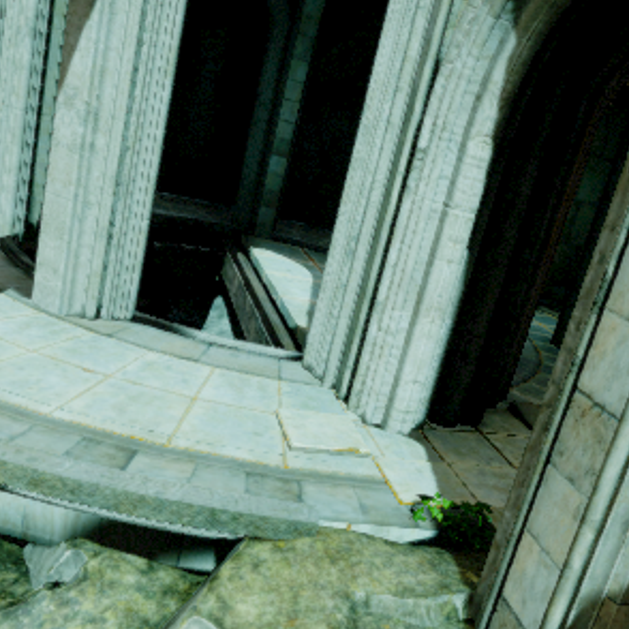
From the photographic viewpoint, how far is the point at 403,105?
23.4ft

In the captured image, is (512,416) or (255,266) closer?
(512,416)

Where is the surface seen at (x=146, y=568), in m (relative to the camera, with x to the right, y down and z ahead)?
(-1.24, 1.93, 5.28)

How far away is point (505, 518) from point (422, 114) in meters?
4.17

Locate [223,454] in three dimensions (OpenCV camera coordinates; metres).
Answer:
(-0.74, 1.21, 5.92)

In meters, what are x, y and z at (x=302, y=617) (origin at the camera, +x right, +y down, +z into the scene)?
(-0.05, 1.93, 4.30)

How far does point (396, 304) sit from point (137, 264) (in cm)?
336

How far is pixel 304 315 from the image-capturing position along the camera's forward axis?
1094 cm

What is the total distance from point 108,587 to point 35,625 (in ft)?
1.67

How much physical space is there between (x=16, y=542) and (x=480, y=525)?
12.6 ft

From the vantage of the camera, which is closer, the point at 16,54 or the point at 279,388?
the point at 279,388

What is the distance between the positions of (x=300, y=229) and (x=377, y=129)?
11448mm

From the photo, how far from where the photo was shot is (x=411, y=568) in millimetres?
4889

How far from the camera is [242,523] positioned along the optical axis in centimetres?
498

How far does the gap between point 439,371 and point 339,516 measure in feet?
7.78

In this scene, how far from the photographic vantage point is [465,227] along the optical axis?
21.5 ft

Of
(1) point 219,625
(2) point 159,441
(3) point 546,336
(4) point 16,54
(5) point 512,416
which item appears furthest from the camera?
(3) point 546,336

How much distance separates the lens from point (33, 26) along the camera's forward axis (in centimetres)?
1013

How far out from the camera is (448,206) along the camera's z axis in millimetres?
6516

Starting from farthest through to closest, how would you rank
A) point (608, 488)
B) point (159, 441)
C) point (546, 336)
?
point (546, 336), point (159, 441), point (608, 488)

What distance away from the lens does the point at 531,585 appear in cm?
389

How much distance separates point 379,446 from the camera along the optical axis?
6746mm

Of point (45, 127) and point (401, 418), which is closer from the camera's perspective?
point (401, 418)
